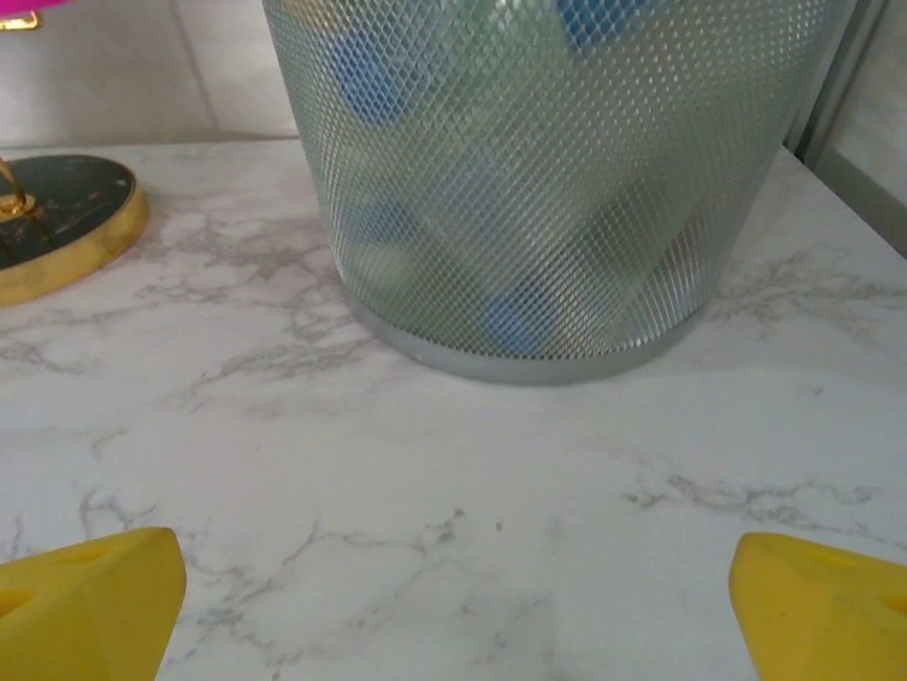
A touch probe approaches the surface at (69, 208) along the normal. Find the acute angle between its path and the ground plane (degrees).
~89°
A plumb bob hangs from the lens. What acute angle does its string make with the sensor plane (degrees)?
~43°
